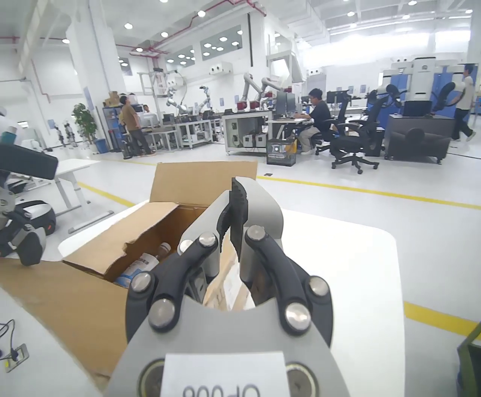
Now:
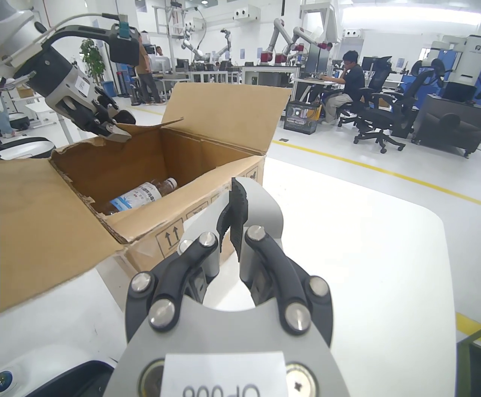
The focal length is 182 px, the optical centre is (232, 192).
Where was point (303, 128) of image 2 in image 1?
[284, 161]
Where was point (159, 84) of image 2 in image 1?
[148, 137]
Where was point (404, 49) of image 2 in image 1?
[364, 76]
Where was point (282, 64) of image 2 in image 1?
[257, 109]
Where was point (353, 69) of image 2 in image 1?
[319, 105]
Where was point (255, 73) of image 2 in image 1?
[234, 120]
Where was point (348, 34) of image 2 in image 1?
[312, 72]
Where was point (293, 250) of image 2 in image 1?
hidden
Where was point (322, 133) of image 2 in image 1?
[302, 163]
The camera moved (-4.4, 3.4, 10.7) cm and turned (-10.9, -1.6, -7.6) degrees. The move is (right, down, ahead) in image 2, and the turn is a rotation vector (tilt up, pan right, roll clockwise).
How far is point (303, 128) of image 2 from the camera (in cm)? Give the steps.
Match in image 1: (284, 161)
Lens distortion: small
Without the rotation = (284, 161) rotated by (10.9, 1.6, 7.6) degrees = (299, 131)
Parallax in x = 299 - 303 = -4 px, too small to triangulate
Depth ≈ 278.2 cm
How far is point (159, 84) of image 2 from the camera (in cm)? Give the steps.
Match in image 1: (148, 137)
Lens distortion: small
Without the rotation = (148, 137) rotated by (10.9, 1.6, 7.6) degrees = (158, 86)
Parallax in y = 86 - 84 = 2 px, too small to triangulate
Depth ≈ 481.0 cm
